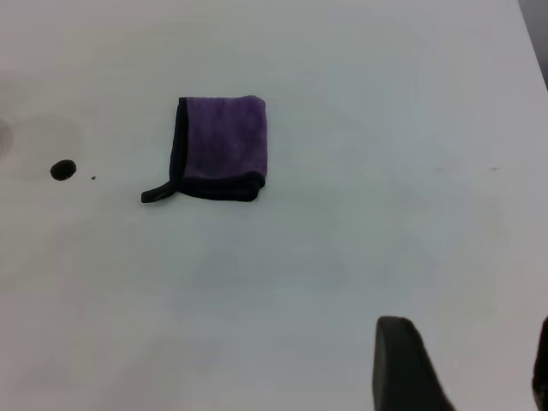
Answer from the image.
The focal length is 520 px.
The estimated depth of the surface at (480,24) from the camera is 0.687m.
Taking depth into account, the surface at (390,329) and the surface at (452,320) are 0.401m apart.
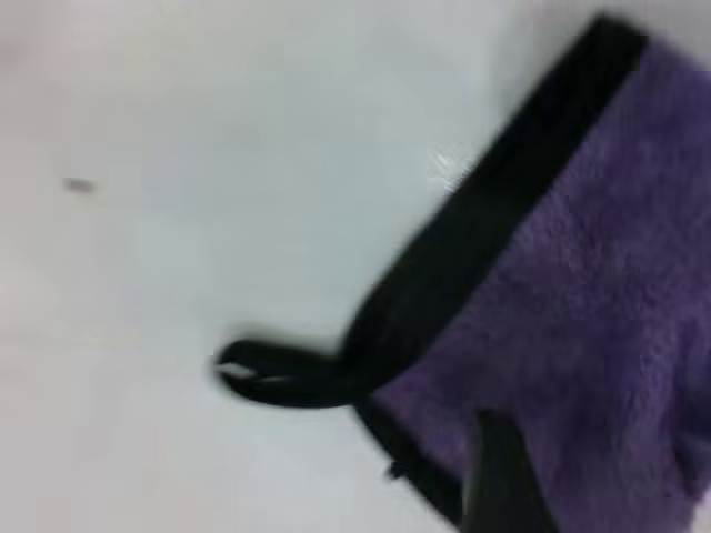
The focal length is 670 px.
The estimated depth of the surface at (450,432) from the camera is 0.186m.
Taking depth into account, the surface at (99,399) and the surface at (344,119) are 0.119m apart.
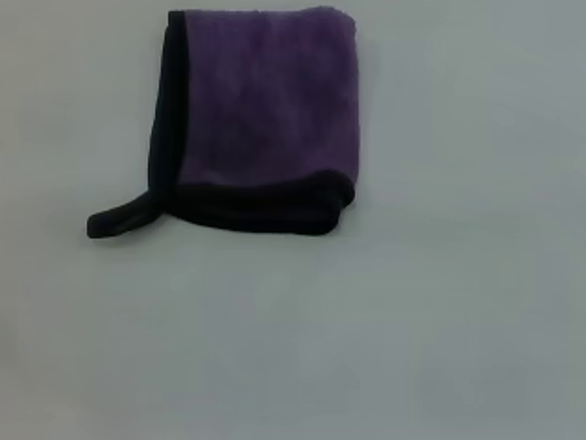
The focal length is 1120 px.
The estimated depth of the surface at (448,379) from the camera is 0.505m.
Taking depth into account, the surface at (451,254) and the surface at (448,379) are 0.067m apart.
